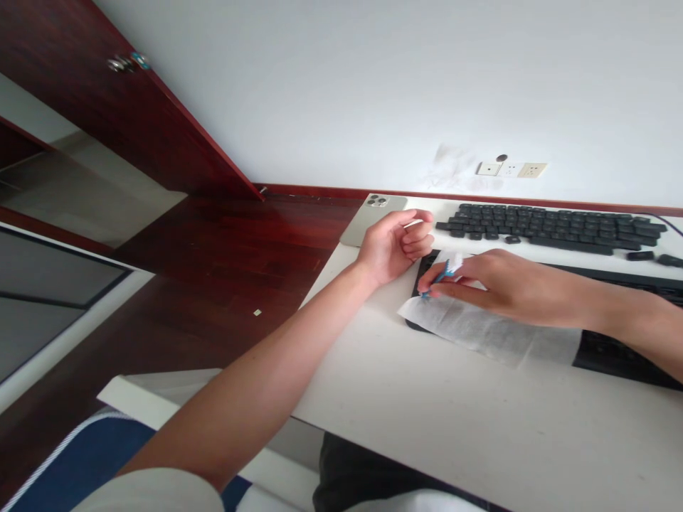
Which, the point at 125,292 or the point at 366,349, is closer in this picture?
the point at 366,349

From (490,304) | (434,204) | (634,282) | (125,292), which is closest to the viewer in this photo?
(490,304)

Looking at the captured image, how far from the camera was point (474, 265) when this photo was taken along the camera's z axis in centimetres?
18.4

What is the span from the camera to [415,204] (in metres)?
0.396

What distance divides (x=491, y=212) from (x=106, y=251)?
8.559ft

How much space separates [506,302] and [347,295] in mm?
160

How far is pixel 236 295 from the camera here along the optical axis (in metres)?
1.324

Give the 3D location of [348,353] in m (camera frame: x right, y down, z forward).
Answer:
(0.009, 0.150, 0.258)

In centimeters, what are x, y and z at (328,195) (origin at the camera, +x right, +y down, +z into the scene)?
(-8.6, -56.6, 156.9)

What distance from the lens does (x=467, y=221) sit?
1.092 ft

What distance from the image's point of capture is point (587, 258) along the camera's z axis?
0.252 meters

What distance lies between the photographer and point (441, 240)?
0.326 metres

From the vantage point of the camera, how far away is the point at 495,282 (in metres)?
0.170

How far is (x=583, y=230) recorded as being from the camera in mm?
278

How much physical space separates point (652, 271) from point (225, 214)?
2114 millimetres

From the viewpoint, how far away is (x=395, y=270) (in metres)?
0.286

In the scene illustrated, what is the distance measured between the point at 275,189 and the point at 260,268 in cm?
82.7

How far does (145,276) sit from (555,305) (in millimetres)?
2001

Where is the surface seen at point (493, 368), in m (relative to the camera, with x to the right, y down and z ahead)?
(0.158, 0.154, 0.213)

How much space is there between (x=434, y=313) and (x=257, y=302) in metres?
1.162

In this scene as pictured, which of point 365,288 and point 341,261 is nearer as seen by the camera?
point 365,288

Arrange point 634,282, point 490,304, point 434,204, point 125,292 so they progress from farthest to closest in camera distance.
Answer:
1. point 125,292
2. point 434,204
3. point 634,282
4. point 490,304

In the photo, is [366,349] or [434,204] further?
[434,204]
